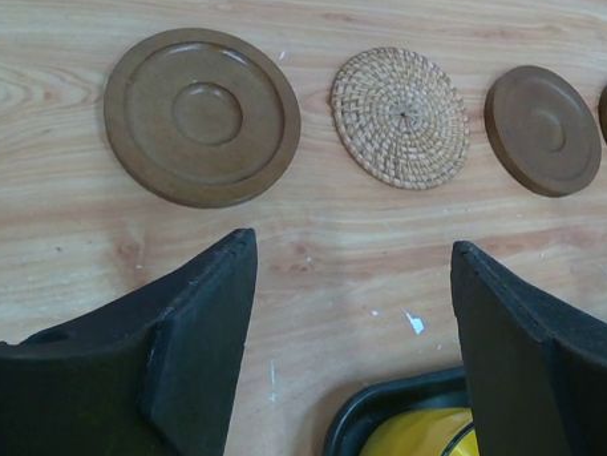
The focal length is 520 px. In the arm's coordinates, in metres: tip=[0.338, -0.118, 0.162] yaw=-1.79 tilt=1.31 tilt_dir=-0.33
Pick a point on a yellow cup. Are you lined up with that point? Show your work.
Yellow cup: at (419, 455)
Going straight down, the gripper lands at: (244, 322)
Gap right in the image ≈ 0.067 m
Gap up in the image ≈ -0.060 m
Image right, in the arm's axes = (cos(yaw), sin(yaw)) = (cos(-1.79), sin(-1.79)) = (-0.217, -0.976)
Image up, in the arm's axes = (-sin(yaw), cos(yaw)) = (0.976, -0.217)
Move = gap right × image right + gap up × image up = 0.067 × (-0.217, -0.976) + (-0.060) × (0.976, -0.217) = (-0.073, -0.052) m
Goal = tip + move = (0.338, -0.118) + (-0.073, -0.052) = (0.265, -0.170) m
Distance to move = √((-0.073)² + (-0.052)²) = 0.090 m
Lined up (within 0.02 m)? 0.090 ≥ 0.02, so no
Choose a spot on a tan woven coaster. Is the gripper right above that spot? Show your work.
Tan woven coaster: at (401, 118)
Going straight down, the gripper lands at: (244, 322)
Gap right in the image ≈ 0.090 m
Gap up in the image ≈ 0.142 m
Image right, in the arm's axes = (cos(yaw), sin(yaw)) = (cos(-1.79), sin(-1.79)) = (-0.217, -0.976)
Image up, in the arm's axes = (-sin(yaw), cos(yaw)) = (0.976, -0.217)
Move = gap right × image right + gap up × image up = 0.090 × (-0.217, -0.976) + 0.142 × (0.976, -0.217) = (0.119, -0.119) m
Goal = tip + move = (0.338, -0.118) + (0.119, -0.119) = (0.457, -0.237) m
Distance to move = √(0.119² + (-0.119)²) = 0.168 m
Lined up (within 0.02 m)? 0.168 ≥ 0.02, so no
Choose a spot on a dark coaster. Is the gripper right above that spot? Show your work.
Dark coaster: at (201, 109)
Going straight down, the gripper lands at: (244, 322)
Gap right in the image ≈ -0.040 m
Gap up in the image ≈ 0.114 m
Image right, in the arm's axes = (cos(yaw), sin(yaw)) = (cos(-1.79), sin(-1.79)) = (-0.217, -0.976)
Image up, in the arm's axes = (-sin(yaw), cos(yaw)) = (0.976, -0.217)
Move = gap right × image right + gap up × image up = -0.040 × (-0.217, -0.976) + 0.114 × (0.976, -0.217) = (0.120, 0.014) m
Goal = tip + move = (0.338, -0.118) + (0.120, 0.014) = (0.458, -0.104) m
Distance to move = √(0.120² + 0.014²) = 0.121 m
Lined up (within 0.02 m)? 0.121 ≥ 0.02, so no
